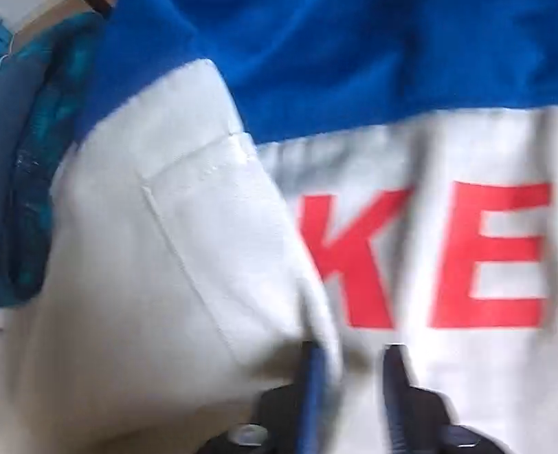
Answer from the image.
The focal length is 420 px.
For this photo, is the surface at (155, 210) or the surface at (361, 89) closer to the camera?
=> The surface at (155, 210) is the nearer one.
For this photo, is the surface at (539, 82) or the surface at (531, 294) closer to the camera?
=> The surface at (531, 294) is the nearer one.
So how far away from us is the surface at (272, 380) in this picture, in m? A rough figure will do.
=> Maybe 0.12 m.
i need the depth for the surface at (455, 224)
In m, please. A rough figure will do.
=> It's about 0.13 m away.
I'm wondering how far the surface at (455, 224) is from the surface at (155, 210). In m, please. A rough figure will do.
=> Around 0.10 m.
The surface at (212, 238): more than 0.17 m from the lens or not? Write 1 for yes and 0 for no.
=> 0
